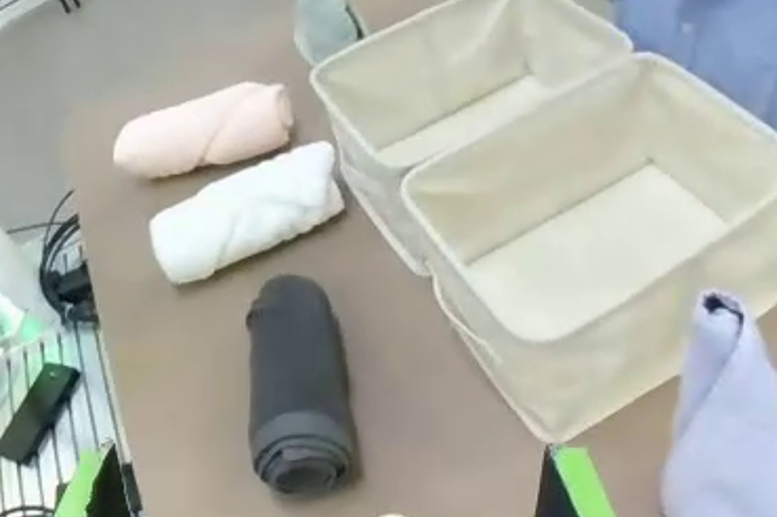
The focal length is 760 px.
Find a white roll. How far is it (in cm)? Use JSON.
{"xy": [265, 204], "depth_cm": 79.4}
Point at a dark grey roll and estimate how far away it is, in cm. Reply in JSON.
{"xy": [303, 431], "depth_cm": 57.7}
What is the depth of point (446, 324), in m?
0.70
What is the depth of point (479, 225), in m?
0.71
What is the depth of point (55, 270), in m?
1.13
